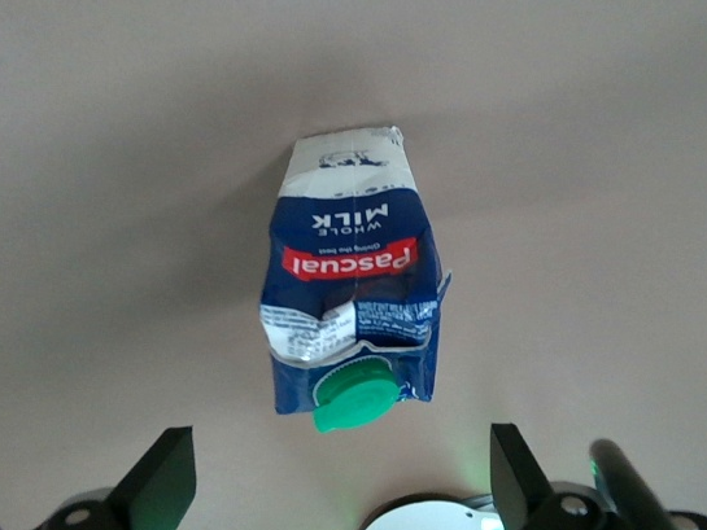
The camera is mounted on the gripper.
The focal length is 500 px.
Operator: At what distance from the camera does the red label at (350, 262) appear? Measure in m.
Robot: I'd say 0.196m.
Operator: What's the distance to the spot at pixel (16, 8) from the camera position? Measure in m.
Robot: Estimated at 0.293m.
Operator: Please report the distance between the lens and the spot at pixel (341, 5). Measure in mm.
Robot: Estimated at 301mm.
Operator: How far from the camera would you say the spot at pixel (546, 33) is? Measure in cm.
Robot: About 31.6cm from the camera.
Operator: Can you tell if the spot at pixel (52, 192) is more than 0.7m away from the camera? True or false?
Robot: False
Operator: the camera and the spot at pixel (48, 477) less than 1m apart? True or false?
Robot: True
